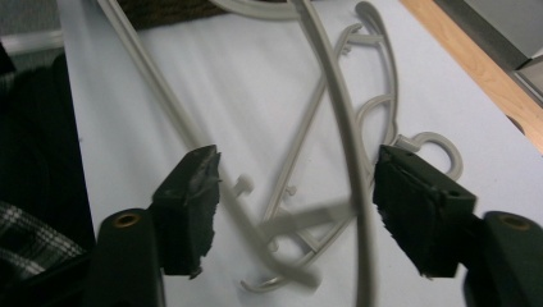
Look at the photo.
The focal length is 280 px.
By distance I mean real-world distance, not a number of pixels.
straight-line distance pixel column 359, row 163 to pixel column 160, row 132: 0.22 m
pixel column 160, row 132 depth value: 0.29 m
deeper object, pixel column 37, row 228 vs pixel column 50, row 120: Pixel column 50, row 120
